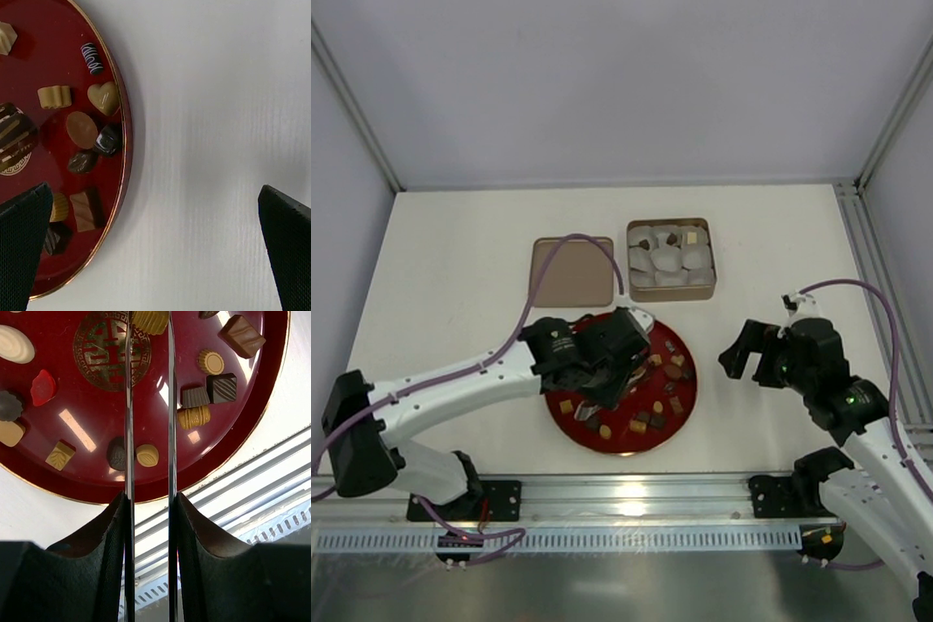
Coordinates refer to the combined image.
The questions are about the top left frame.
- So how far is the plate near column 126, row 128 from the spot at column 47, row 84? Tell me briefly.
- Around 105 mm.
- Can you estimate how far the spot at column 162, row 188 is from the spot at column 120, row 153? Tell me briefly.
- Roughly 45 mm.
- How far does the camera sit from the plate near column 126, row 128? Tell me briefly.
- About 255 mm from the camera.
